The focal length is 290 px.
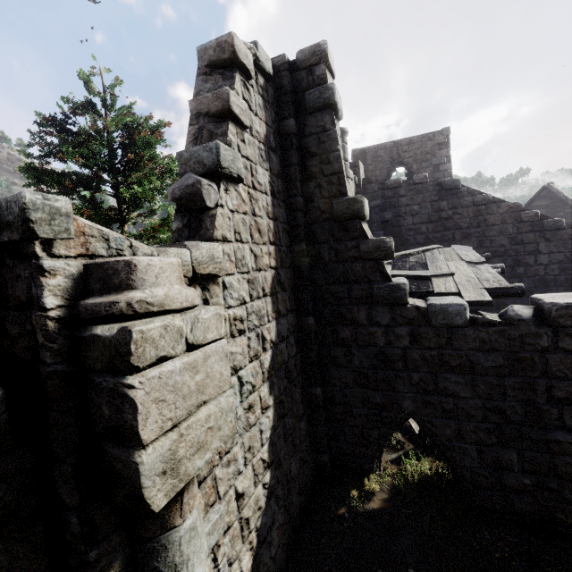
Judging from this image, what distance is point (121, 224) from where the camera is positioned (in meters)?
11.1

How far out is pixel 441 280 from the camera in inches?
276

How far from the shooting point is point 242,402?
421cm

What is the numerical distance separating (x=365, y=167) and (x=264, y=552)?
20226 millimetres

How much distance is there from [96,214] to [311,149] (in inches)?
283

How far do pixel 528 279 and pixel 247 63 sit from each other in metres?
14.0

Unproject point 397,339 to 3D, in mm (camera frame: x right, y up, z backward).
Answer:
(2331, -1114, -5992)

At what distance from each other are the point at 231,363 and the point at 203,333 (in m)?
1.80

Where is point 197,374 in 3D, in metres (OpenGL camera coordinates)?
(-0.69, -0.69, -2.23)

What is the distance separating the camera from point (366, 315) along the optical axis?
619 centimetres

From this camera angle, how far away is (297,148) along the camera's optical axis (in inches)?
249

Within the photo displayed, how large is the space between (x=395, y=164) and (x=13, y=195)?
67.9ft

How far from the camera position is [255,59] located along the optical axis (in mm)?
5297

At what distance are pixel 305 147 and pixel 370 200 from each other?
9239mm

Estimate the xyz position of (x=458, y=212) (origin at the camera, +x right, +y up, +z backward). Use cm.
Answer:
(792, 339, -1316)

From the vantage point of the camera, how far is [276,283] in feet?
18.2

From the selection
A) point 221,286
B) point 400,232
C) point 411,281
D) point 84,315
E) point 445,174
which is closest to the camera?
point 84,315

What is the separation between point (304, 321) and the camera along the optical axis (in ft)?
21.2

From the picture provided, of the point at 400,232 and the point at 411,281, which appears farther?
the point at 400,232

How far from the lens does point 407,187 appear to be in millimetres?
13898

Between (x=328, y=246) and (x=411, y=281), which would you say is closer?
(x=328, y=246)

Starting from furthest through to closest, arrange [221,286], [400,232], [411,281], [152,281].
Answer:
1. [400,232]
2. [411,281]
3. [221,286]
4. [152,281]

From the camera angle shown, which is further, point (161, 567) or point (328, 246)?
point (328, 246)
